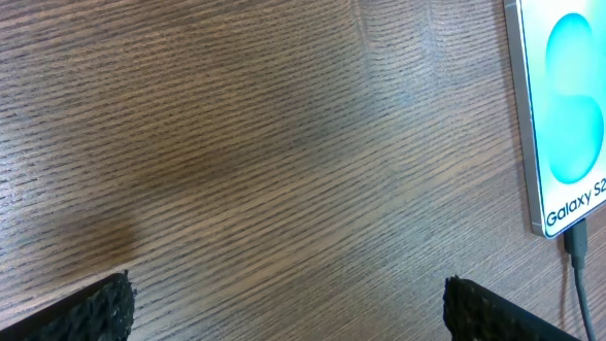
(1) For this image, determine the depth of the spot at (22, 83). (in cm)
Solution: 9.1 centimeters
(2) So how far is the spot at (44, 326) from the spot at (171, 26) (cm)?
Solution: 8.8 centimeters
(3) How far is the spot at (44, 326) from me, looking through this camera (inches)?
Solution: 2.5 inches
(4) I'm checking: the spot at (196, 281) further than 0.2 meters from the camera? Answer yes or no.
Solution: no
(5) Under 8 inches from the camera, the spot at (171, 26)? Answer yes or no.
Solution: yes
